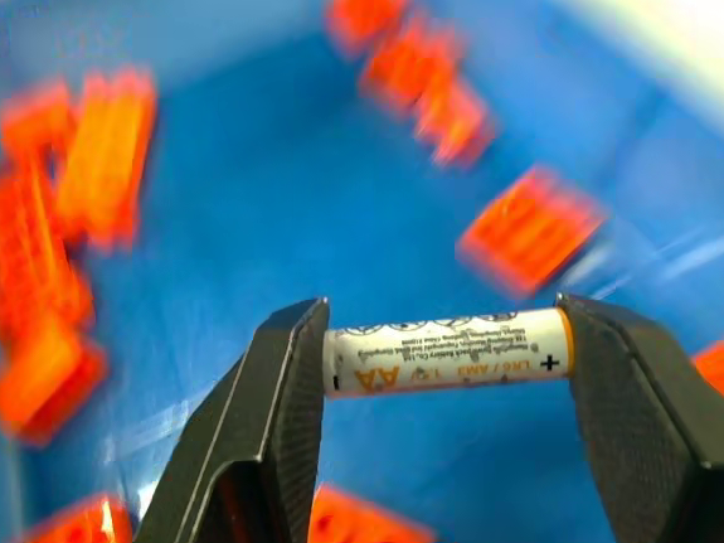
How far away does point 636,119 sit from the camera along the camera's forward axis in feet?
0.595

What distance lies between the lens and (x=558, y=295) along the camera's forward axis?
0.100 metres

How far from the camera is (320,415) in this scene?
3.47 inches

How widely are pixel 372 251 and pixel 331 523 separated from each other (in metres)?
0.091

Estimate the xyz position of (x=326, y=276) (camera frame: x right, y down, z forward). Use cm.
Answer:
(-1.3, 0.2, 17.7)

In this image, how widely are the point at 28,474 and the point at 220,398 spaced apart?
0.399 ft

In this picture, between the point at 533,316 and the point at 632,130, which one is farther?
the point at 632,130

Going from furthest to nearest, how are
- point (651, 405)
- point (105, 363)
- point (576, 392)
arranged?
point (105, 363)
point (576, 392)
point (651, 405)

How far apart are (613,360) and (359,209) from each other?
0.127 meters

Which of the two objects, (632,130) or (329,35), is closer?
(632,130)

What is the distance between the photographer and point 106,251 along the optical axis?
0.191 m

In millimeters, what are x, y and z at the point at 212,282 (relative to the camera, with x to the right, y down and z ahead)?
(-54, 4, 181)

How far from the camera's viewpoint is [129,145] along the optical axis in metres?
0.214

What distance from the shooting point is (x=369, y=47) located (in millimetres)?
228

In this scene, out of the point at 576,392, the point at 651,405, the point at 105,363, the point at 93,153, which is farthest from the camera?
the point at 93,153

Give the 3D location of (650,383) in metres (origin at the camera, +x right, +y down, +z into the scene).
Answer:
(0.039, 0.015, 0.066)

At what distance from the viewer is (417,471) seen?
0.446 feet

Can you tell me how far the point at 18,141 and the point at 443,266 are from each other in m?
0.194

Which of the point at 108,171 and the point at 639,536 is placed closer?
the point at 639,536

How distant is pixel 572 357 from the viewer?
93 mm

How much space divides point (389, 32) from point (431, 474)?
0.190 metres

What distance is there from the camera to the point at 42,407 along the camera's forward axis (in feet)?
0.510

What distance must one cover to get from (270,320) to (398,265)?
0.092 metres
